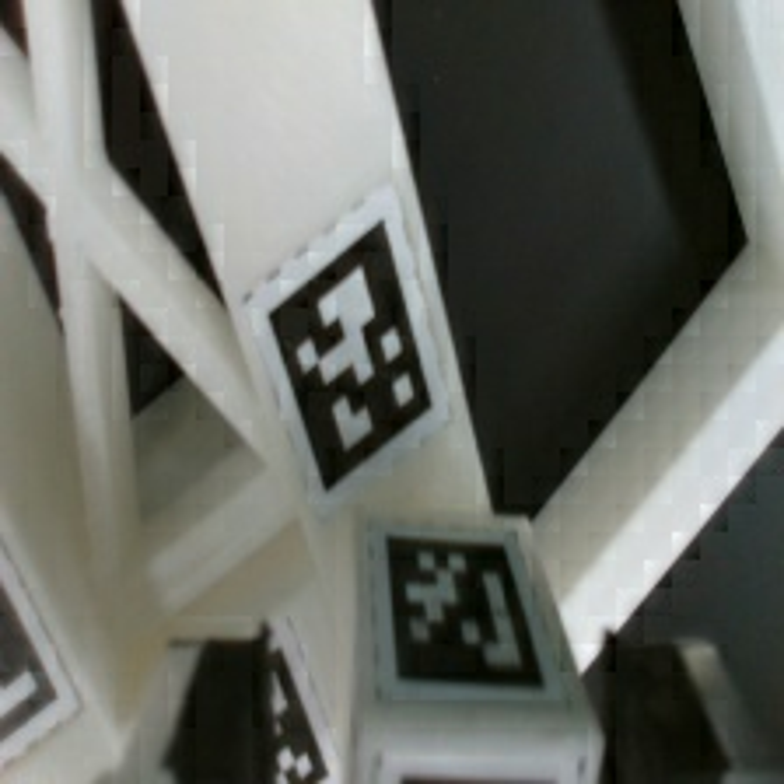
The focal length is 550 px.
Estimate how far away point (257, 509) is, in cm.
10.3
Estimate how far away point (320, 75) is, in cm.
7.9
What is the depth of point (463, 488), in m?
0.10
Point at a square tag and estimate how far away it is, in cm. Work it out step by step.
Location: (341, 330)
Edges: (275, 371), (425, 321)
Size in pixels = √((425 − 275)² + (371 − 321)²) = 158 px
Actual size ≈ 2.4 cm
Depth = focal length × actual size ÷ size in pixels = 550 × 2.4 ÷ 158 = 8.4 cm
